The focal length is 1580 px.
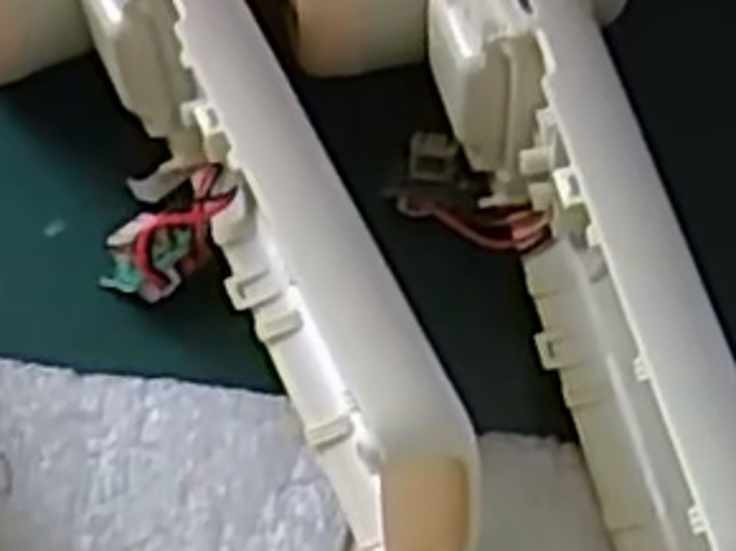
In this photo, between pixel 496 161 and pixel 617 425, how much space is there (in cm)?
4.6

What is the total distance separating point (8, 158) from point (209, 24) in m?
0.069

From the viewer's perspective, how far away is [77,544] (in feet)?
0.723

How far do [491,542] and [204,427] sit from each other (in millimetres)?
45

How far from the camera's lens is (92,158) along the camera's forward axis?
265 millimetres

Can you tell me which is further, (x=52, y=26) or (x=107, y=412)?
(x=52, y=26)

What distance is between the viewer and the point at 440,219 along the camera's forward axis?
0.831ft

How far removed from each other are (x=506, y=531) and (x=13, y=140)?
112 mm

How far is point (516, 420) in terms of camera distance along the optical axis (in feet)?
0.758

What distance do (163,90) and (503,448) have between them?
7.4 centimetres

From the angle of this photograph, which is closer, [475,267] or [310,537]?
[310,537]

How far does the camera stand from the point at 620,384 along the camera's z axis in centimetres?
23.0

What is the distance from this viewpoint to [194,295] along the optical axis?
0.816ft

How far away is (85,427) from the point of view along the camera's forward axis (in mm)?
233

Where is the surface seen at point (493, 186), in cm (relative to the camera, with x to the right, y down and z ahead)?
(2.0, -1.4, 24.8)

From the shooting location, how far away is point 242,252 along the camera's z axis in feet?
0.797

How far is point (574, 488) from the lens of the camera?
225mm

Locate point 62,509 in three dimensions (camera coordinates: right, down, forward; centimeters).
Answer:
(-4.3, 3.3, 22.3)

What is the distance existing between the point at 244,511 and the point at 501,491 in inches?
1.43

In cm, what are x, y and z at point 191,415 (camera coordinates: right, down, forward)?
(-2.6, 2.1, 23.4)
